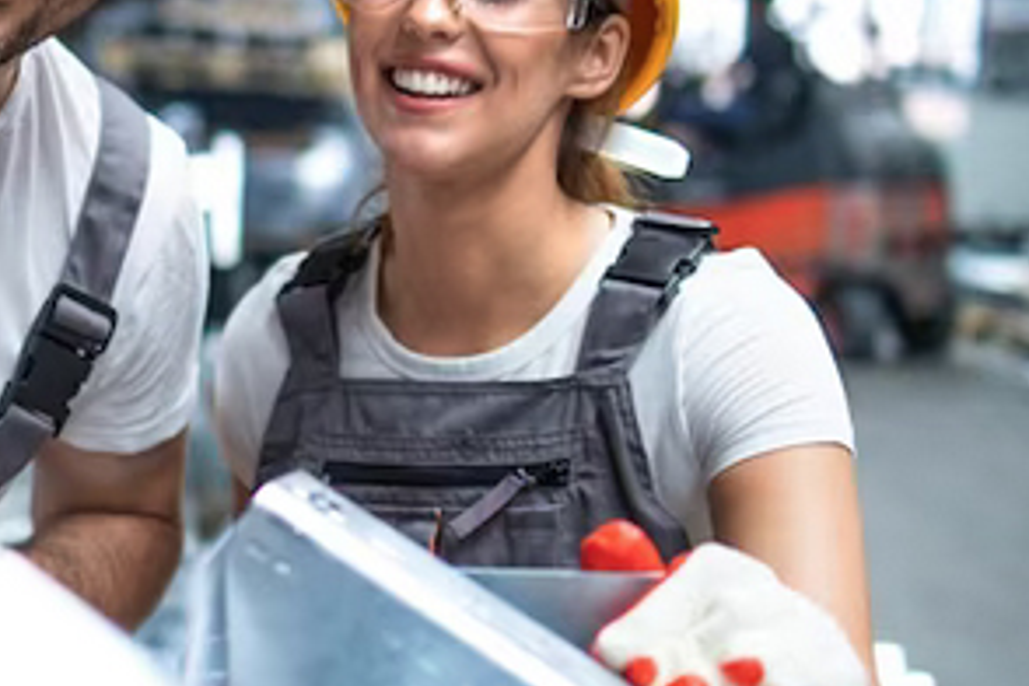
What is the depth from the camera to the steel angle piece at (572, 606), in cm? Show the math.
Edge pixels: (464, 572), (652, 586)
Real size parallel to the image plane ≈ 11.7 cm
Size in pixels = sqrt((652 - 464)^2 + (586 - 572)^2) = 189 px
Focal length ≈ 1960 px
Distance = focal length * real size / size in pixels = 1960 * 11.7 / 189 = 121.3 cm
